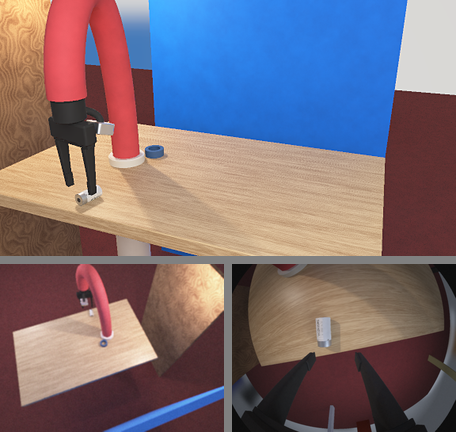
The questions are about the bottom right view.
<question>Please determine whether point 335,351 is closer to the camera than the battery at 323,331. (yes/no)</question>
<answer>No</answer>
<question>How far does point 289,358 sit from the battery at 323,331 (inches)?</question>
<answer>4.8 inches</answer>
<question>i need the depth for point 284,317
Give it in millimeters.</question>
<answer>128 millimeters</answer>
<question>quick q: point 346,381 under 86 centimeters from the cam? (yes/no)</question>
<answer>No</answer>
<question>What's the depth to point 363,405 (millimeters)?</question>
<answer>1362 millimeters</answer>
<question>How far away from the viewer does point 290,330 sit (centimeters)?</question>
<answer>13.9 centimeters</answer>
